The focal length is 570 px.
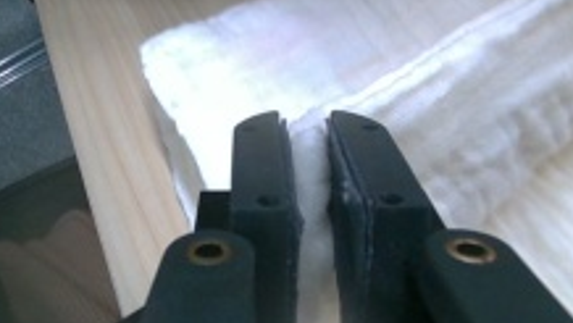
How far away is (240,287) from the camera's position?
64 mm

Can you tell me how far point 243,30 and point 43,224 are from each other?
9.05 inches

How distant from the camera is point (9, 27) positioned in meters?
1.365

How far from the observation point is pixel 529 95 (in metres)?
0.137

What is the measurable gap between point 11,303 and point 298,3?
0.627ft

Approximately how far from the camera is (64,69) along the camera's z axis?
0.226 metres

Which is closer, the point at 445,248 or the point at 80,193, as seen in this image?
the point at 445,248

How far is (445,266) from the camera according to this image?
6.9 cm

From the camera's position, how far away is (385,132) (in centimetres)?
9.8

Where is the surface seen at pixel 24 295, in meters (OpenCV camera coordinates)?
(-0.124, 0.064, 0.268)

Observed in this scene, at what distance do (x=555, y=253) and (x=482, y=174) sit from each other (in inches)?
1.03

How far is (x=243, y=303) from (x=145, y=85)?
161 millimetres

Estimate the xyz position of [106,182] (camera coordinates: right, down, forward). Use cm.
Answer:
(-6.1, 0.7, 19.0)

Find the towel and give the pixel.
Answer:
[487,35]

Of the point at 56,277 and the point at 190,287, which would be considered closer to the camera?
the point at 190,287

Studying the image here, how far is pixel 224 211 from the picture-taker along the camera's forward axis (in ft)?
0.278

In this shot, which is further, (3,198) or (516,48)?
(3,198)

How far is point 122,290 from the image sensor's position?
0.167 metres
